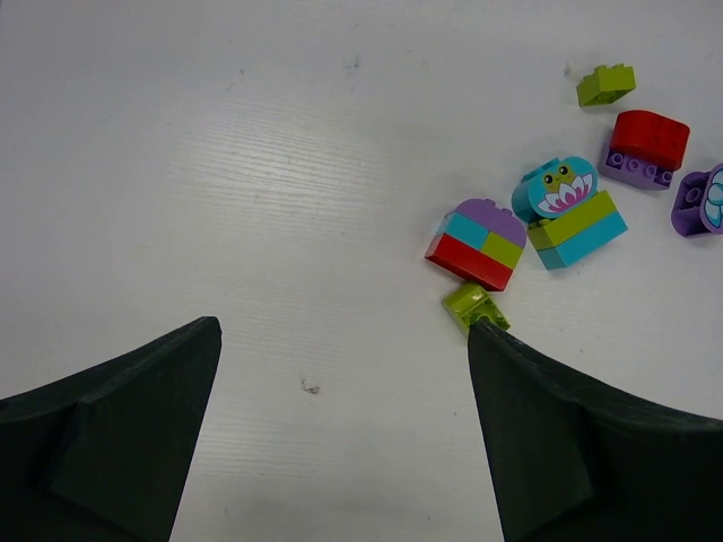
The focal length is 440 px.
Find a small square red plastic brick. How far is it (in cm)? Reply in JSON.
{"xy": [649, 136], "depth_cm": 35.2}
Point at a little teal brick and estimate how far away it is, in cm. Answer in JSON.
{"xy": [595, 236], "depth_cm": 35.1}
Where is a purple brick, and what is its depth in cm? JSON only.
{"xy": [482, 211], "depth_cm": 34.2}
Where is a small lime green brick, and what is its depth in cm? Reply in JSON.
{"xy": [606, 85], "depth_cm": 35.7}
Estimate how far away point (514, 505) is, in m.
0.104
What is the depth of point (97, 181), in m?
0.347
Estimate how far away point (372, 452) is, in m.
0.358
